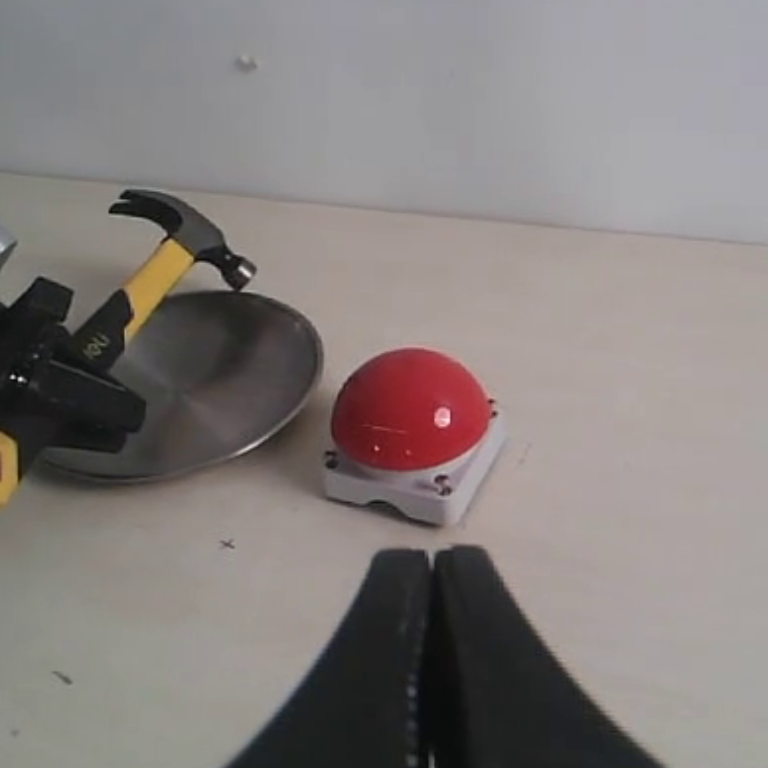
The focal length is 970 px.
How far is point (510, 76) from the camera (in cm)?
74.5
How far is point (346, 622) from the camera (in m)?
0.095
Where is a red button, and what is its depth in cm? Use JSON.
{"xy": [409, 411], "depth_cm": 52.8}
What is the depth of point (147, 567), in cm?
54.0
